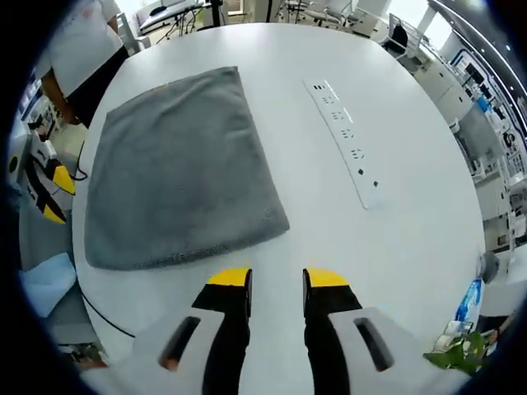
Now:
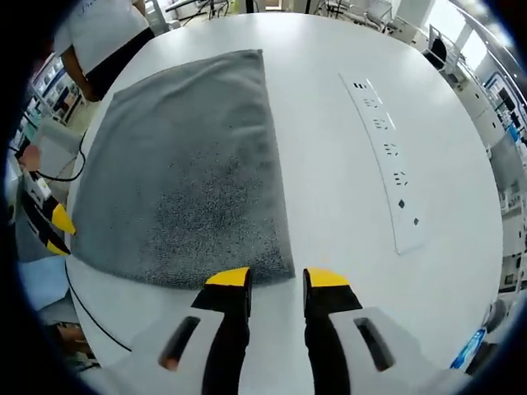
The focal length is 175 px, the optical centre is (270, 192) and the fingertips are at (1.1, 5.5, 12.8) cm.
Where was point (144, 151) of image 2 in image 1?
[151, 162]
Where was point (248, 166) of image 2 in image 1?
[242, 161]
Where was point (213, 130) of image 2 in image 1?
[209, 140]
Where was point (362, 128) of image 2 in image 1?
[322, 121]
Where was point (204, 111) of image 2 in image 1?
[199, 125]
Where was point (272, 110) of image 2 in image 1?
[253, 118]
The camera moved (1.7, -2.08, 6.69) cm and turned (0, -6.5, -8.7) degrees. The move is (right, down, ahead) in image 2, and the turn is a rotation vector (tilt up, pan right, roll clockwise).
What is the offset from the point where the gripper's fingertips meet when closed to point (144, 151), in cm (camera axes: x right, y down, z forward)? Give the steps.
Match in image 1: (151, 162)
Lens distortion: too large to triangulate
Estimated depth: about 18.2 cm
Right of the camera: about -16.6 cm
Down from the camera: about -5.3 cm
Offset = (right, down, depth) - fingertips = (-16.6, -5.3, 18.2) - (1.1, 5.5, 12.8) = (-17.7, -10.8, 5.4) cm
If I closed now, would that point be between the fingertips? no
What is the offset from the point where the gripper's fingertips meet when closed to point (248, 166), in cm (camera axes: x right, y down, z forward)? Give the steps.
Match in image 1: (242, 161)
Lens distortion: small
With the camera's turn undone = (242, 161) rotated by (0, 6.5, 8.7) degrees = (267, 159)
Parallax in x = 267 - 248 = 19 px
Pixels from centre = 267 - 270 = -3 px
Depth = (focal length * move right - pixels from centre * move ahead) / parallax = (175 * 1.7 - (-3) * 6.69) / 19 = (297.5 - (-20.07)) / 19 = 317.57 / 19 = 16.7 cm
Right of the camera = (x - centre x) * depth / focal length = (248 - 270) * 16.7 / 175 = -2.1 cm
Down from the camera = (y - centre y) * depth / focal length = (166 - 192) * 16.7 / 175 = -2.5 cm
Offset = (right, down, depth) - fingertips = (-2.1, -2.5, 16.7) - (1.1, 5.5, 12.8) = (-3.2, -8.0, 3.9) cm
If I closed now, would that point be between the fingertips? no
